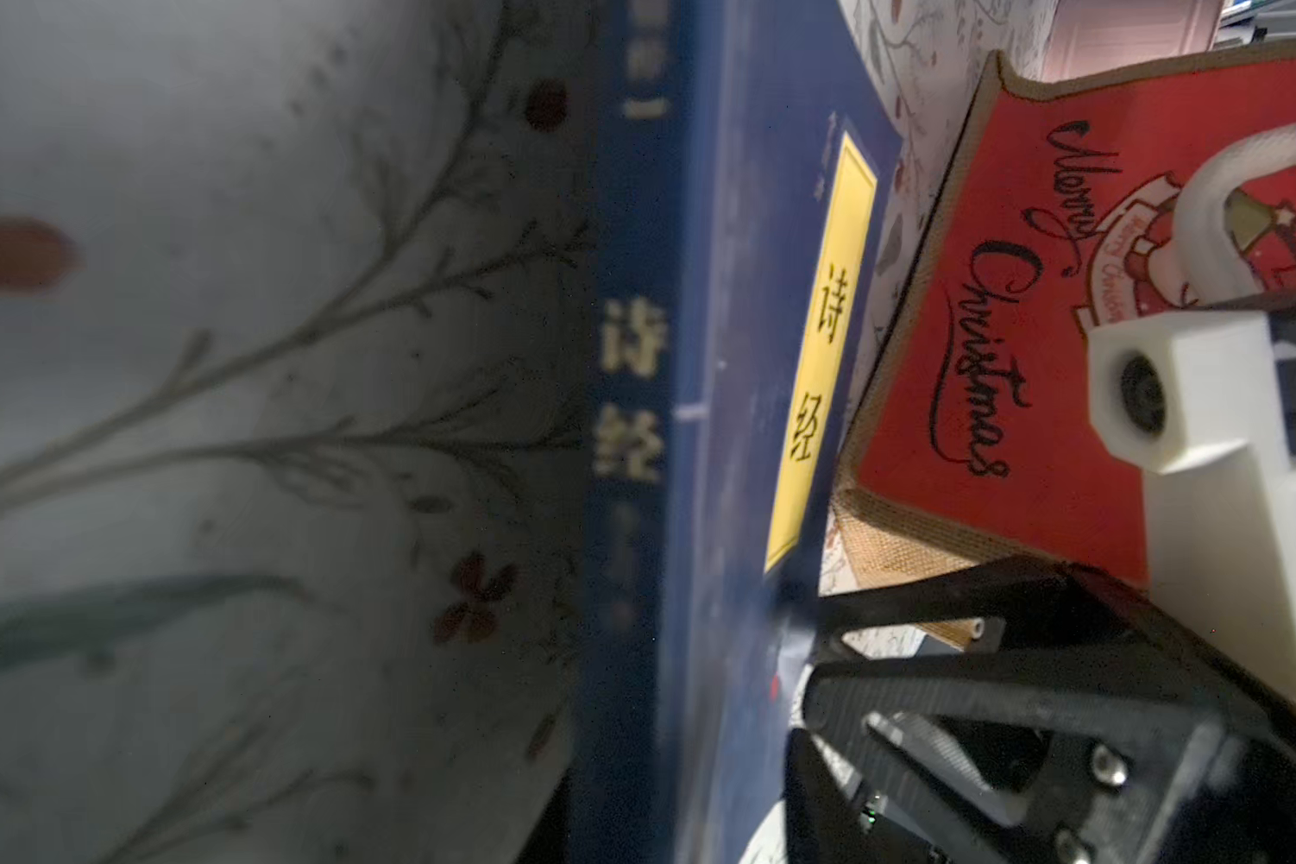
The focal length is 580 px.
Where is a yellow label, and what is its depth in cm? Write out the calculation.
Position in the image: (829, 316)
Opposite edges: (786, 553), (862, 158)
Span in pixels = √((862 − 786)² + (553 − 158)²) = 402 px
True span ≈ 8.8 cm
Distance from the camera = focal length × true span / span in pixels = 580 × 8.8 / 402 = 12.7 cm
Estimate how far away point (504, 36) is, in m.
0.069
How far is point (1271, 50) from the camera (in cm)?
22.9
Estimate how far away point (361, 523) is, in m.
0.067
